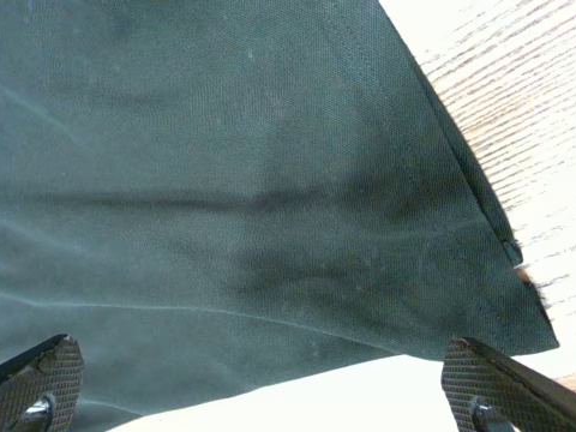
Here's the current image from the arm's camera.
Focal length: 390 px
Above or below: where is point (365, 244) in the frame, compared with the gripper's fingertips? above
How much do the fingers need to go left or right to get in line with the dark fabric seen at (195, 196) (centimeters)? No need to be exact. 4 cm left
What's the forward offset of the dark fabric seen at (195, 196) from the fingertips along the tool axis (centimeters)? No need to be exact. 12 cm
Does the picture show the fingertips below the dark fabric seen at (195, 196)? yes
